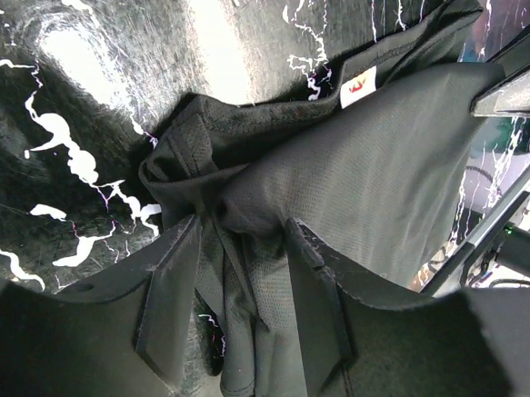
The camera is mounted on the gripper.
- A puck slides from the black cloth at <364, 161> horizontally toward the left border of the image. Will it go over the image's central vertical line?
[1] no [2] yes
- [2]
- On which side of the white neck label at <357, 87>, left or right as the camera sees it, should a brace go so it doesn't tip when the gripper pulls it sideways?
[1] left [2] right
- [1]
